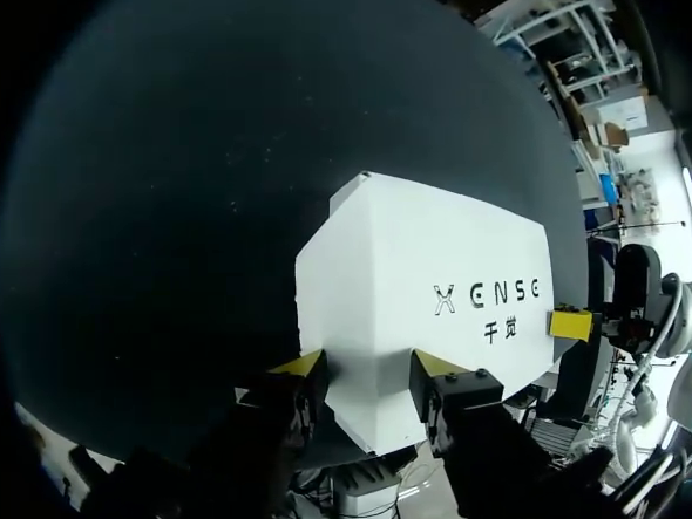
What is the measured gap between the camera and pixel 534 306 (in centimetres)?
15.9

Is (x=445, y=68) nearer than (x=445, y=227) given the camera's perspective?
No

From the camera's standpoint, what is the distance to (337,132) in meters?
0.148

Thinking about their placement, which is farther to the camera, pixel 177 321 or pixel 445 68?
pixel 445 68

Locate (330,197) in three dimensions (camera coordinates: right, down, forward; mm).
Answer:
(-10, -37, 143)

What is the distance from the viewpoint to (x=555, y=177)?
323mm

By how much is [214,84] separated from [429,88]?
194 millimetres

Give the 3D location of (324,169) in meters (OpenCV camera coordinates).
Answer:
(-0.014, -0.055, 0.143)

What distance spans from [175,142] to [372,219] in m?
0.124

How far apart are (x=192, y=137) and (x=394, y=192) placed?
121 millimetres

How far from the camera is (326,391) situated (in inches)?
4.27

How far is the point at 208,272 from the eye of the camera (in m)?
0.113

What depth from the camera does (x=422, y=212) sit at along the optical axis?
12.2 cm

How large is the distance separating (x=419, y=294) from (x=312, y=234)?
0.066m

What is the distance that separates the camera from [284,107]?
135 millimetres

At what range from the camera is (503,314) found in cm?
14.1

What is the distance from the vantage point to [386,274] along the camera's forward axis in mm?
109

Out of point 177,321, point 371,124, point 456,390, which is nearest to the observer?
point 456,390

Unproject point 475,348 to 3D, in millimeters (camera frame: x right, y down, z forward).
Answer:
(77, 54, 127)

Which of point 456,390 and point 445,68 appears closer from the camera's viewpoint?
point 456,390

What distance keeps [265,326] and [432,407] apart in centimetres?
9.0

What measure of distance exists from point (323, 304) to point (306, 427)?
0.188ft

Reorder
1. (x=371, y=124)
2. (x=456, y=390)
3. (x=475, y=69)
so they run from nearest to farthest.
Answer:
(x=456, y=390), (x=371, y=124), (x=475, y=69)
